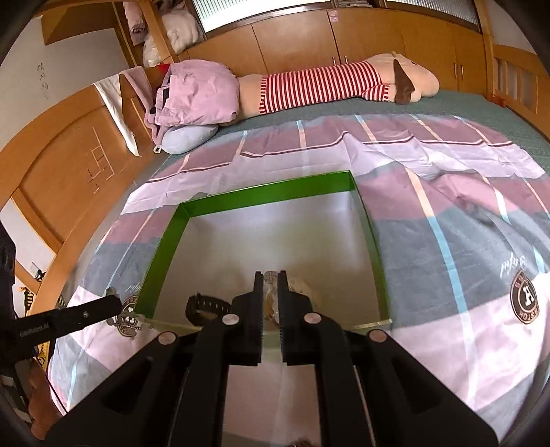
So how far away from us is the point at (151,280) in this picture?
0.245 m
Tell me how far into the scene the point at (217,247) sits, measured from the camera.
0.342 m
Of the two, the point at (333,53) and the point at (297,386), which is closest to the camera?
the point at (297,386)
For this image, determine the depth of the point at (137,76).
0.592 m
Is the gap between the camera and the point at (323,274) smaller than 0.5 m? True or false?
true
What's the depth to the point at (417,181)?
0.282 m
